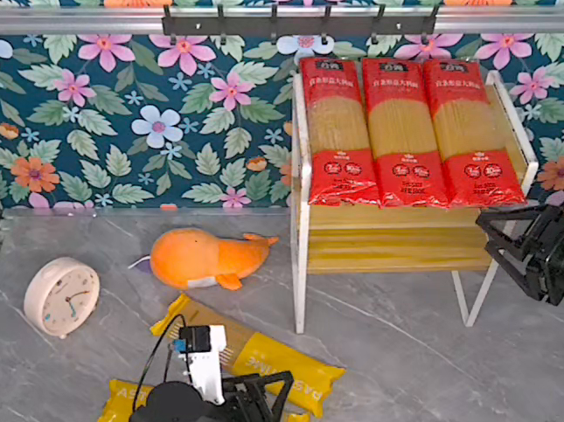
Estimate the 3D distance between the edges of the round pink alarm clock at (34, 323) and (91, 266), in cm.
12.6
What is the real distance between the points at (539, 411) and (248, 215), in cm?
61.9
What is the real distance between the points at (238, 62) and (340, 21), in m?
0.181
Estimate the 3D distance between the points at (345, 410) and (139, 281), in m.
0.420
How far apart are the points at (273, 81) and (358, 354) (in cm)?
46.6
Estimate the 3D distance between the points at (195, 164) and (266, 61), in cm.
25.0
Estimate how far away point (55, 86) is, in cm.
106.0
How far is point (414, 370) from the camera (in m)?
1.029
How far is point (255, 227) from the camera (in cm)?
121.8
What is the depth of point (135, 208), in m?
1.262
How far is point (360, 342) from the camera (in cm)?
105.6
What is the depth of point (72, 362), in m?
1.037
